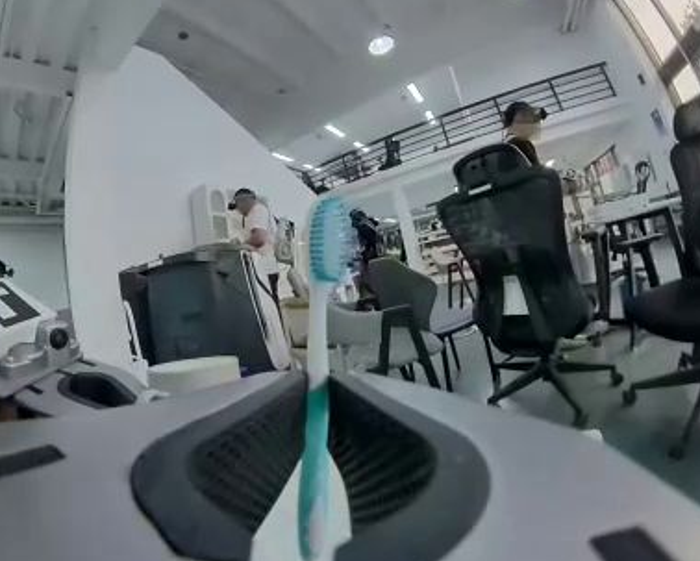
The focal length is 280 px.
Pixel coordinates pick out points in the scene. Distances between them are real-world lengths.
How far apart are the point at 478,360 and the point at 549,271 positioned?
1146 mm

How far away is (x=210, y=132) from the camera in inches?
119.96

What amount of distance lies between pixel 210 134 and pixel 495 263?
11.754 feet

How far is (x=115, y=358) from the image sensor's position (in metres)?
1.188

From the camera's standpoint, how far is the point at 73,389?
15.5 centimetres

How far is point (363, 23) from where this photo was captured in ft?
14.211

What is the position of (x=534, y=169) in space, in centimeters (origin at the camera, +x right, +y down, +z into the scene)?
(64.5, -35.8, 84.0)

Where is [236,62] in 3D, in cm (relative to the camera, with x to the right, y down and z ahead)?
(-237.3, -465.2, 456.9)

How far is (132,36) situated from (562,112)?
6.750m

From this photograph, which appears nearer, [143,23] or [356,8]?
[143,23]

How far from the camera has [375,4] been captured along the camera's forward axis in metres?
3.948

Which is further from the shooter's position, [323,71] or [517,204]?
[323,71]

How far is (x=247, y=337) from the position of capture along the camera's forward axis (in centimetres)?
144.7

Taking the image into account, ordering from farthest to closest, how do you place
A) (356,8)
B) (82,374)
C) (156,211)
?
(356,8)
(156,211)
(82,374)

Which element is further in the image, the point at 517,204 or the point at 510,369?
the point at 510,369

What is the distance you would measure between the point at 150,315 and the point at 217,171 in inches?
94.22

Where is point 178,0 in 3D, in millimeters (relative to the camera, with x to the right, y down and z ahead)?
(-2978, -4946, 2927)

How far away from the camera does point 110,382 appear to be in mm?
175

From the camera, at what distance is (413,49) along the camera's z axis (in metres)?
4.976

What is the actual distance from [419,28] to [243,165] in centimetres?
494.9

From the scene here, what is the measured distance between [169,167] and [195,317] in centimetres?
216.7

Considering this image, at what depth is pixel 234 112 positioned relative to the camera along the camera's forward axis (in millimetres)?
5557

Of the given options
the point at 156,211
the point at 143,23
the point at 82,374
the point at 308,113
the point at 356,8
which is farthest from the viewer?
the point at 308,113
